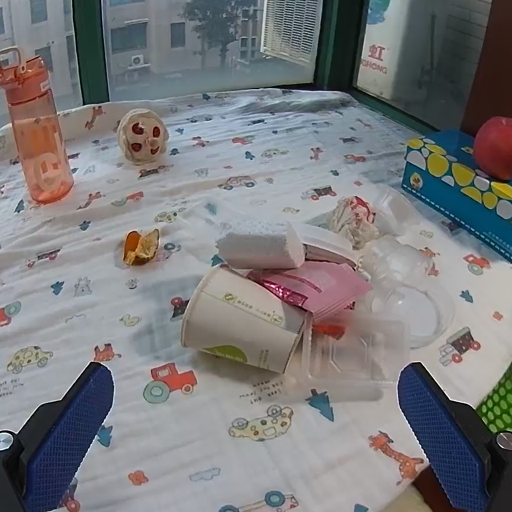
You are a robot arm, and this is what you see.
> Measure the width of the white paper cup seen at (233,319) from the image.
I'd say 8.5 cm.
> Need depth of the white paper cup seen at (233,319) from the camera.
Somewhere near 25.7 cm.
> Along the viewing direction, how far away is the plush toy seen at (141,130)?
Somewhere near 48.6 cm.
